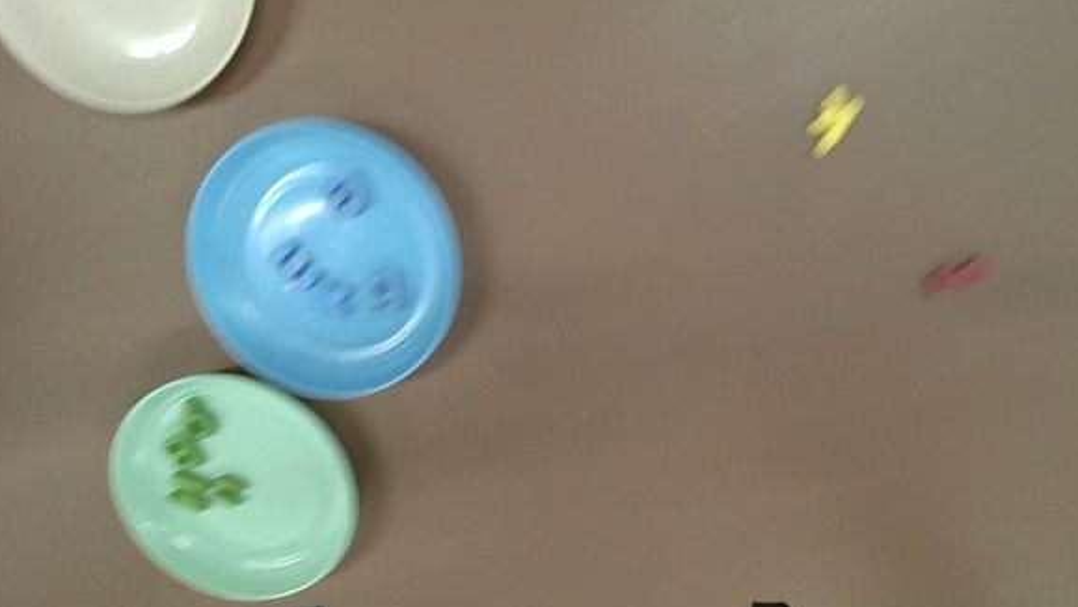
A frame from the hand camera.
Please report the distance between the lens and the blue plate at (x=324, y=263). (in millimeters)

~532 millimeters

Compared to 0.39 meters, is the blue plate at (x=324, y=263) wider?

no

